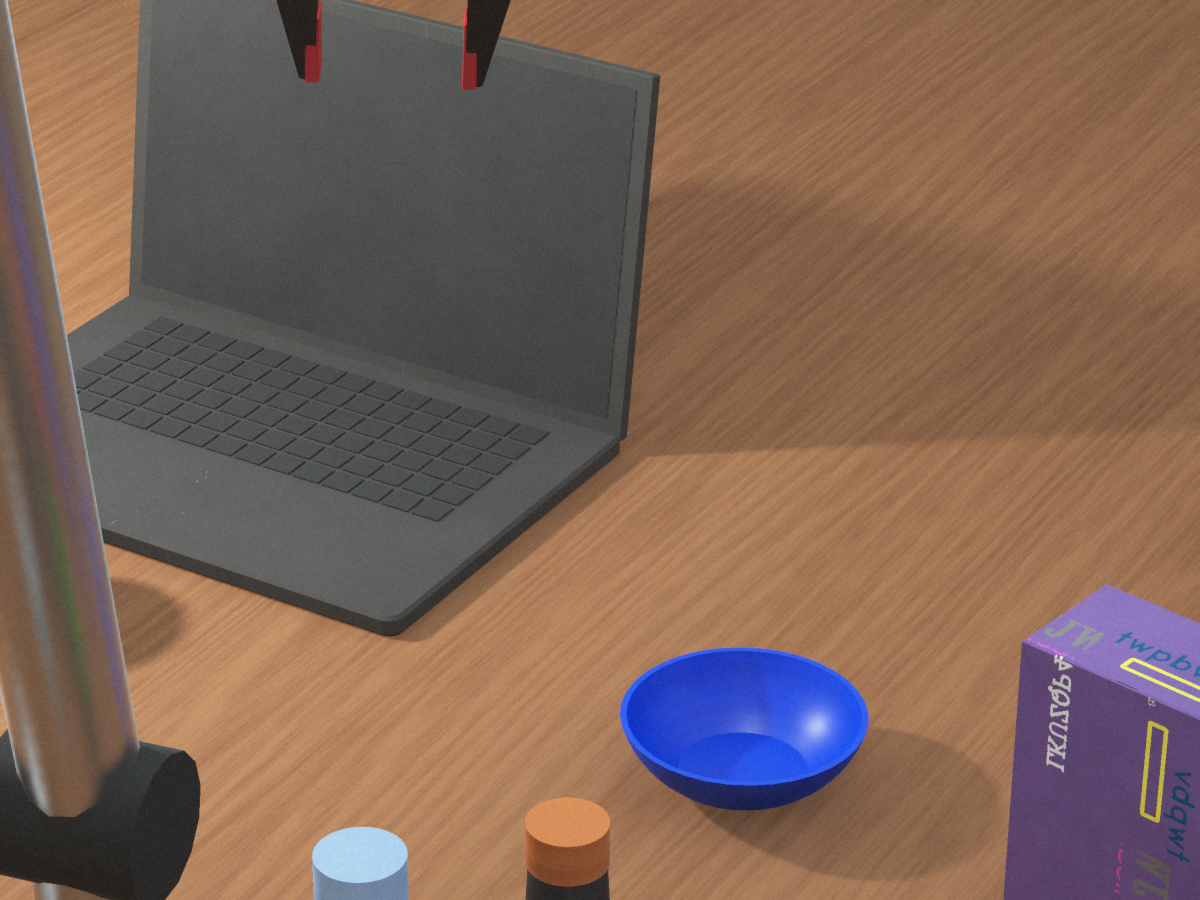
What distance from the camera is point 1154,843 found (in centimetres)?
140.8

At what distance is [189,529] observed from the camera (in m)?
1.878

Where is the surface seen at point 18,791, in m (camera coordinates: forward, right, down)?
(1.438, -0.231, 0.136)

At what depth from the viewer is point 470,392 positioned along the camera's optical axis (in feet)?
6.586

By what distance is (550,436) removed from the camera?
1.965 metres

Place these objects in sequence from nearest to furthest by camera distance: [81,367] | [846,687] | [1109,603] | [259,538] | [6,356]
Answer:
[6,356]
[1109,603]
[846,687]
[259,538]
[81,367]

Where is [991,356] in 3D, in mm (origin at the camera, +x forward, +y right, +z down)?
(2074, 225, -54)

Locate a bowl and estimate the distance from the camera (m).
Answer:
(744, 726), 1.731 m

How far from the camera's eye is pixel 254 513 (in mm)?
1892

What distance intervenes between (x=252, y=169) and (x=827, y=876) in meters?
0.614

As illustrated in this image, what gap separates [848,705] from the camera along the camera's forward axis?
170.6 centimetres

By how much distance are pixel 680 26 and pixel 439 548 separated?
2.406 ft

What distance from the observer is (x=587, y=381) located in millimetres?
1964

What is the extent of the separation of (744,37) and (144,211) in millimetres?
551

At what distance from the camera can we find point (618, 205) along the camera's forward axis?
6.307ft

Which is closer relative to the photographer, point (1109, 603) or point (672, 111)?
point (1109, 603)

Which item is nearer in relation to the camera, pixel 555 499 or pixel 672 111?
pixel 555 499

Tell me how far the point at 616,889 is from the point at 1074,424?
19.79 inches
